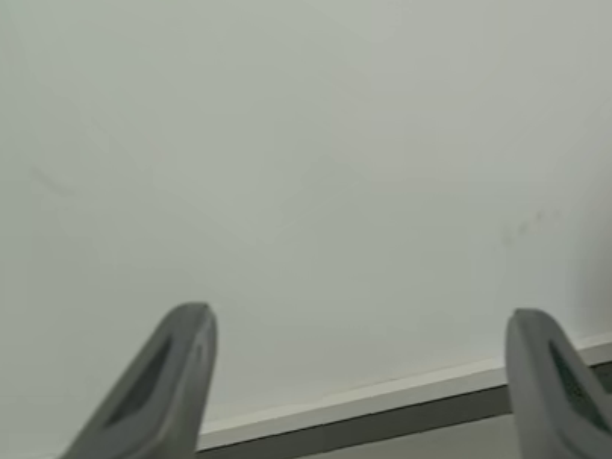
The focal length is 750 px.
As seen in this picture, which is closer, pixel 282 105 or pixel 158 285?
pixel 282 105

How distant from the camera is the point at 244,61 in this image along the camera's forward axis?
56.2 cm

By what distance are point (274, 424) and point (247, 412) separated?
31 millimetres

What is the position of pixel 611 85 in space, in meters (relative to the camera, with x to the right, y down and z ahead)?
(0.226, -0.108, 0.541)

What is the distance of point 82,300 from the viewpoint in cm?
69.1

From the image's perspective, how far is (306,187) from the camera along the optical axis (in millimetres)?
610

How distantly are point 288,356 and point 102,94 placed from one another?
28.9cm

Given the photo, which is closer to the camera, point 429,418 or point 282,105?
point 282,105

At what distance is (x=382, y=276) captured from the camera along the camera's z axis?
2.124 ft

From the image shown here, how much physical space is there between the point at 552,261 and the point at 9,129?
0.457 metres

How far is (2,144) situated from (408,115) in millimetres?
324

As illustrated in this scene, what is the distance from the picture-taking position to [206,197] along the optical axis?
62.3cm

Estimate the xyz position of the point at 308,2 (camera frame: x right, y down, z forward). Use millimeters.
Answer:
(1, -160, 535)

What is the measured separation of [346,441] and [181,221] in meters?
0.290

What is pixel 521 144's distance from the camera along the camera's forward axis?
572 mm

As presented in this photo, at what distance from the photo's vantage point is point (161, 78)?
0.575m

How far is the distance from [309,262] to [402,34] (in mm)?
212

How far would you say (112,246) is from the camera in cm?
65.6

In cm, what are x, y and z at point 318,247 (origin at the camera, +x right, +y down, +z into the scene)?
(1.0, 1.6, 63.8)

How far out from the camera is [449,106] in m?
0.563

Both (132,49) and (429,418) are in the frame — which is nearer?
(132,49)
